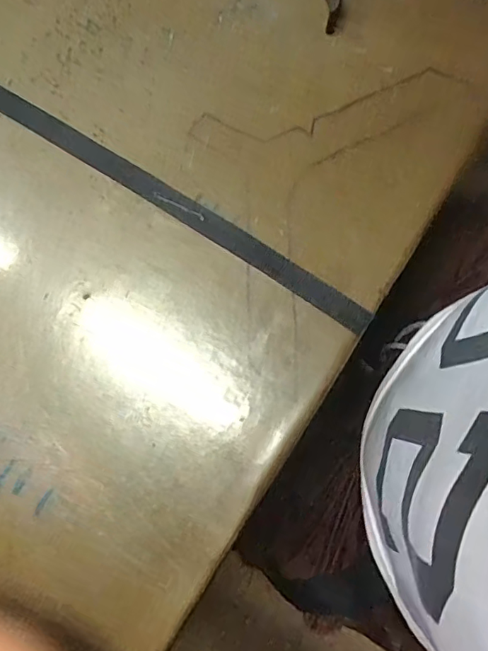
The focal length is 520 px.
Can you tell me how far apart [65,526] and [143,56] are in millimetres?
316

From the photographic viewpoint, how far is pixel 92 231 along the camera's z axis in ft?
1.12

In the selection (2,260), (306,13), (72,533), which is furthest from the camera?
(306,13)

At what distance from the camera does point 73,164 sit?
348mm

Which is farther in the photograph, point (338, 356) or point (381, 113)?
point (381, 113)

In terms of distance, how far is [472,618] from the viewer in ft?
0.56

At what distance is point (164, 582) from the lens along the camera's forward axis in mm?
290

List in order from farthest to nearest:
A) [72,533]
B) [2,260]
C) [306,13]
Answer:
[306,13] > [2,260] > [72,533]

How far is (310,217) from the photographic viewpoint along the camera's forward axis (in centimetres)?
34.3

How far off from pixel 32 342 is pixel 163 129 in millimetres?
166

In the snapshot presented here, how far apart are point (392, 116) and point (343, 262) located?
4.32 inches

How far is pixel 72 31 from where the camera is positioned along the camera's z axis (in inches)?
14.60

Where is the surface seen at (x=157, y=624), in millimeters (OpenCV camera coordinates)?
(-48, 165, 282)

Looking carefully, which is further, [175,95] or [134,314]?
[175,95]

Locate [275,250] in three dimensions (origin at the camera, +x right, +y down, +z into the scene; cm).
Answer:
(2.0, -4.8, 33.5)

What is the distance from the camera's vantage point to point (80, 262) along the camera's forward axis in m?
0.34

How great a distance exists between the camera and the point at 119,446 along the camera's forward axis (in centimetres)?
30.5

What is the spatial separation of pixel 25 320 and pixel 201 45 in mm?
226

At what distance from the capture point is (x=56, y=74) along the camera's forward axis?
1.193 feet

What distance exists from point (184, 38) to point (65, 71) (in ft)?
0.29

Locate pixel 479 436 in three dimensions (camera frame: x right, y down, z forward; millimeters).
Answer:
(94, 44, 210)

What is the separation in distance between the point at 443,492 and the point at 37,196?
298mm

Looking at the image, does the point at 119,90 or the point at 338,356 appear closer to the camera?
the point at 338,356
